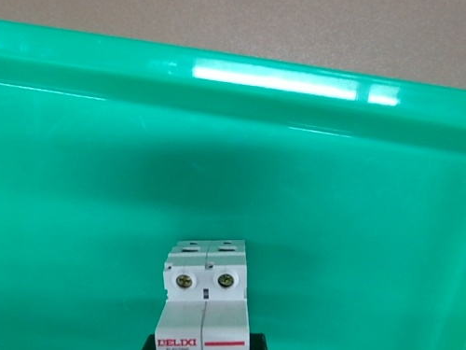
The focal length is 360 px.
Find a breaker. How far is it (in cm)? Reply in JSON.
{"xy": [203, 331], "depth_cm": 14.1}
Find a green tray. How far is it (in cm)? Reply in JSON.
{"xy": [85, 150], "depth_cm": 18.5}
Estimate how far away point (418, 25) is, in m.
0.163
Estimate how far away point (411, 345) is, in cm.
20.6
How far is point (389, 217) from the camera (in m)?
0.187
